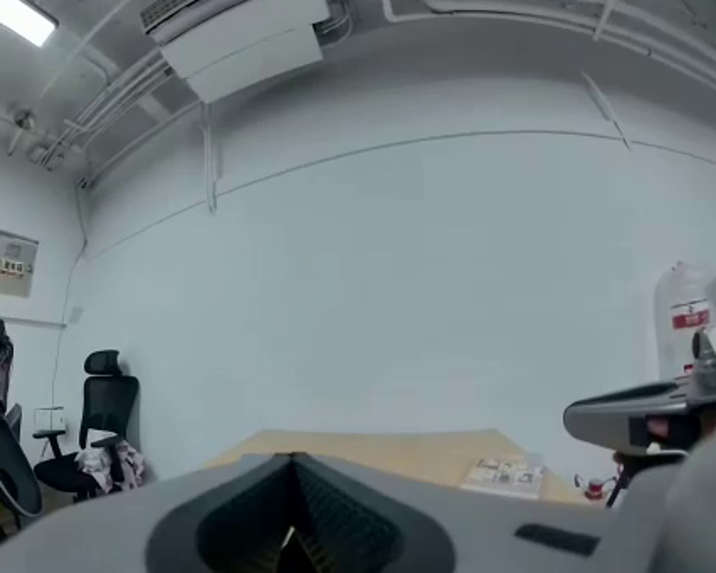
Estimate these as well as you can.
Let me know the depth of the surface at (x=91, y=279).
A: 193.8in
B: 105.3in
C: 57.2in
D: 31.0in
C
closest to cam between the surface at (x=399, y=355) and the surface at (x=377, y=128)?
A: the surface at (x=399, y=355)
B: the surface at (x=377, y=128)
A
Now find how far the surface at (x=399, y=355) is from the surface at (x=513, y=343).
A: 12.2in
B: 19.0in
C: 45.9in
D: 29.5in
B
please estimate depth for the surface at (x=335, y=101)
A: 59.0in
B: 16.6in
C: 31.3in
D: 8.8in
A
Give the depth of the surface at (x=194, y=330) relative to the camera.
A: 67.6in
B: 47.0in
B
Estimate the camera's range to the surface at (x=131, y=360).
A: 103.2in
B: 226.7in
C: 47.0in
C
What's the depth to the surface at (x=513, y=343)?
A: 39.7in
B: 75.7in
A
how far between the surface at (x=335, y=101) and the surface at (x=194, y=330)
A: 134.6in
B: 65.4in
B
